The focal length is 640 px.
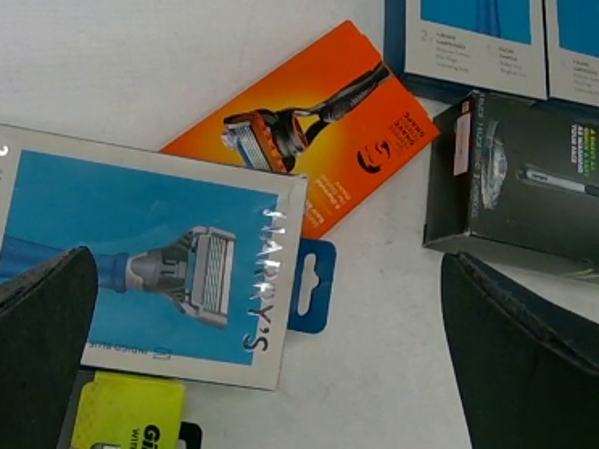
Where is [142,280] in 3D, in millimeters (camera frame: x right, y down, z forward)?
(-79, 28, 321)

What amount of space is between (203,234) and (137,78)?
126 millimetres

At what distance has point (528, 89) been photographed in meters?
0.440

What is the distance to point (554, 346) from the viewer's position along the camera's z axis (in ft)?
0.298

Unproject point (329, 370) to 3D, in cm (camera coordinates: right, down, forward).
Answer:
(1.8, 9.0, 39.7)

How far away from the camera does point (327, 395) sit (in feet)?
1.292

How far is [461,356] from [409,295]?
290mm

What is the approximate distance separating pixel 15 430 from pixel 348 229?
322 millimetres

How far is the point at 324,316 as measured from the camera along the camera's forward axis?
1.133 ft

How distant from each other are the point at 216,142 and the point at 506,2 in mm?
240

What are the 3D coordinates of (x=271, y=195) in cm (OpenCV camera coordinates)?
(-1.5, -1.5, 33.5)

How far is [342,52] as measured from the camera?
0.410 m

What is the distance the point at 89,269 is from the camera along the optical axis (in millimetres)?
145

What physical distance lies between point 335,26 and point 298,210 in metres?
0.170

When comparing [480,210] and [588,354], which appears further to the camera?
[480,210]

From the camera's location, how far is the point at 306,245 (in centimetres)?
34.7

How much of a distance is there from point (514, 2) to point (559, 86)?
0.069 m

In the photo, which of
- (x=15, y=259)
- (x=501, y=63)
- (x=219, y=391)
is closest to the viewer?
(x=15, y=259)

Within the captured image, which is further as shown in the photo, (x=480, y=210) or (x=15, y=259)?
(x=480, y=210)

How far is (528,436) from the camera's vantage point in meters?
0.099

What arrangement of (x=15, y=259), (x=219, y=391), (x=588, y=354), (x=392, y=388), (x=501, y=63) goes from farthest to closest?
1. (x=501, y=63)
2. (x=392, y=388)
3. (x=219, y=391)
4. (x=15, y=259)
5. (x=588, y=354)

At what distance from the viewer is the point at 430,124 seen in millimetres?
421

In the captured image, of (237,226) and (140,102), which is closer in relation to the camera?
(237,226)
